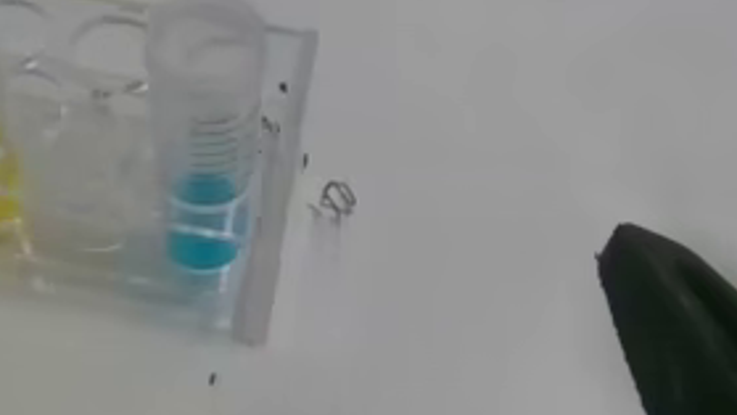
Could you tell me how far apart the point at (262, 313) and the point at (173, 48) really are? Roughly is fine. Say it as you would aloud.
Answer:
one hundred twenty-four millimetres
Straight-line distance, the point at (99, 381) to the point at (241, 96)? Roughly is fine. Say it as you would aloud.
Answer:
one hundred twenty-six millimetres
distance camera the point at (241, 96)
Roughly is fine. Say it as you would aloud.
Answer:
two hundred thirteen millimetres
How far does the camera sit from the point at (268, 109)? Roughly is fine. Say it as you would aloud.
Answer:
three hundred fifty-nine millimetres
